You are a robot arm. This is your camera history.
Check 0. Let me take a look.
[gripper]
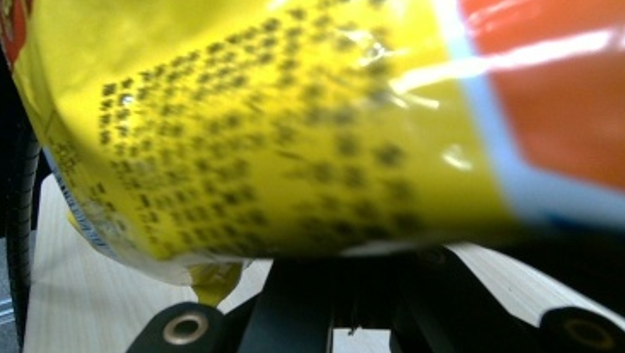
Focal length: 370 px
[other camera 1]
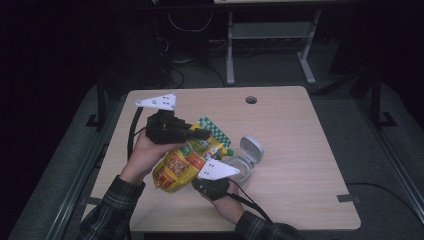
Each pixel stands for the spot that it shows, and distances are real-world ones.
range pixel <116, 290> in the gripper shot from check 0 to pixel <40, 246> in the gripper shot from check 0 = 8 centimetres
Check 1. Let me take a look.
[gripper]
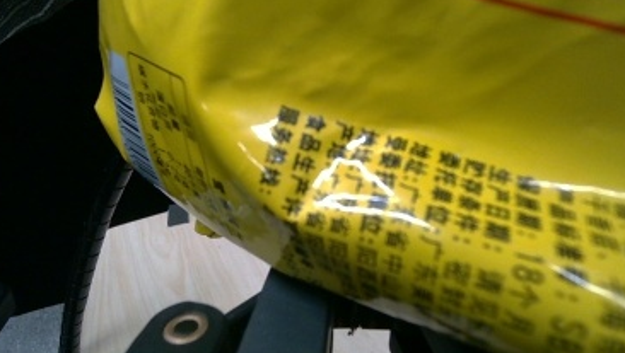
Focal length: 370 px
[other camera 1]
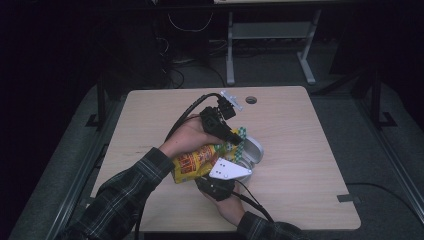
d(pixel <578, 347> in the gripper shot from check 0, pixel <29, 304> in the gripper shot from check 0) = 27 centimetres
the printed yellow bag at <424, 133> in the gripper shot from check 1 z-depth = 6 centimetres
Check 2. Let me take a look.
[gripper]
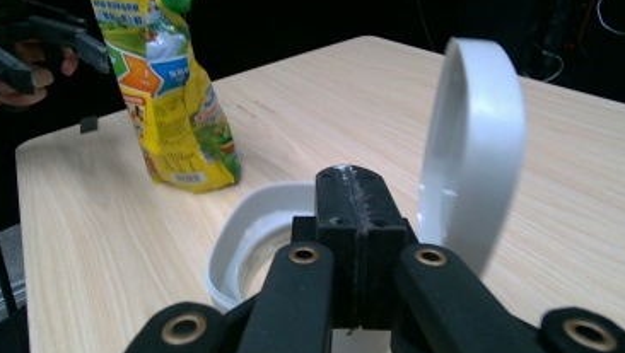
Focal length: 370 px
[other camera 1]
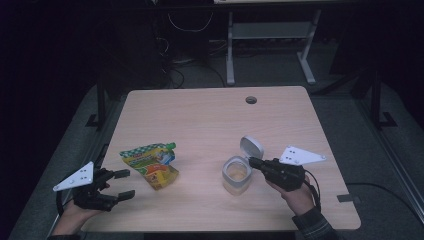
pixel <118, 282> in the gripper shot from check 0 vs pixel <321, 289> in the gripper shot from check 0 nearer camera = Pixel <321, 289> in the gripper shot from check 0
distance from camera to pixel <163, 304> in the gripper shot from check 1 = 28 centimetres
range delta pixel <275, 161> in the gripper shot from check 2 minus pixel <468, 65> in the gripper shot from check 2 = 30 centimetres
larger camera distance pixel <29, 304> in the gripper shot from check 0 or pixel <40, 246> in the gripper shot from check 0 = Pixel <40, 246> in the gripper shot from check 0
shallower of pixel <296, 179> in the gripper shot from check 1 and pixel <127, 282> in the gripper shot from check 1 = Pixel <296, 179> in the gripper shot from check 1
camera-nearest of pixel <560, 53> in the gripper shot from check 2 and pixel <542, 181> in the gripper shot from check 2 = Pixel <542, 181> in the gripper shot from check 2
